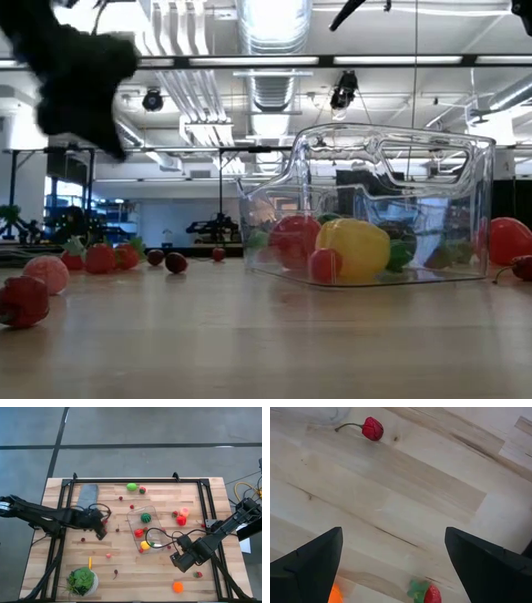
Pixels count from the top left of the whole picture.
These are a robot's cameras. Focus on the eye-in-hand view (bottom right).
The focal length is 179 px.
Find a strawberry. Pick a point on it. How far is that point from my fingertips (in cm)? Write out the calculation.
Where the fingertips would meet: pixel (399, 534), depth: about 10.9 cm
Strawberry: pixel (432, 593), depth: about 21.1 cm
Forward = object depth - fingertip depth = 21.1 - 10.9 = 10.2 cm
Right of the fingertips: about 4.9 cm
Down from the fingertips: about 8.9 cm
Distance = sqrt(forward^2 + right^2 + down^2) = sqrt(10.2^2 + 4.9^2 + 8.9^2) = 14.4 cm
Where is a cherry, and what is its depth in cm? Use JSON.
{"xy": [371, 428], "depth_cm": 17.9}
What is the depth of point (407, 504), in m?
0.21
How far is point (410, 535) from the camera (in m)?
0.22
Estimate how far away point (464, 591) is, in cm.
23.8
